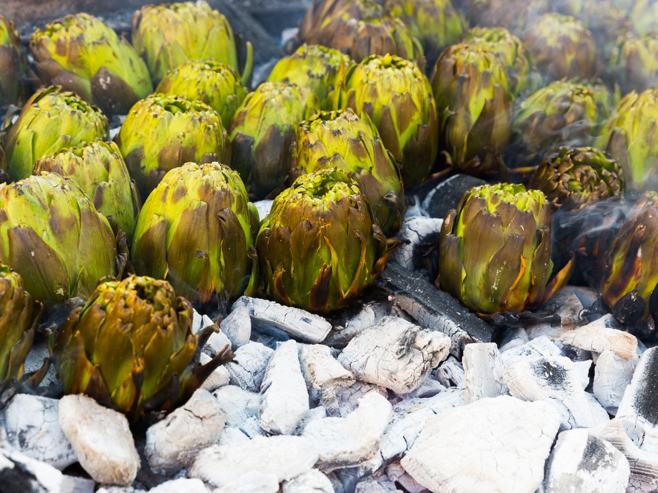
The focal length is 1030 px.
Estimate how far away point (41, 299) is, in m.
0.661
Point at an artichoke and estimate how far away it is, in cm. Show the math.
Position in the image: (131, 348)
Endpoints: (49, 344), (230, 353)
Span in the image = sqrt((230 - 49)^2 + (353 - 344)^2) = 181 px
Actual span: about 10.8 cm
Depth = focal length * actual span / span in the image = 1030 * 10.8 / 181 = 61.5 cm
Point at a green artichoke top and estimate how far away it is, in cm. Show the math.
Position in the image: (578, 177)
Endpoints: (530, 178), (623, 176)
Span in the image = sqrt((623 - 530)^2 + (178 - 176)^2) = 93 px
Actual span: about 7.3 cm
Depth = focal length * actual span / span in the image = 1030 * 7.3 / 93 = 80.8 cm
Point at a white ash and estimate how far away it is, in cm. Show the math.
Position in the image: (395, 354)
Endpoints: (338, 359), (448, 348)
Span in the image = sqrt((448 - 338)^2 + (359 - 348)^2) = 111 px
Actual span: about 7.6 cm
Depth = focal length * actual span / span in the image = 1030 * 7.6 / 111 = 70.5 cm
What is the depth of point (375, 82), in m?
0.830
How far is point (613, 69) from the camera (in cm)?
103.0
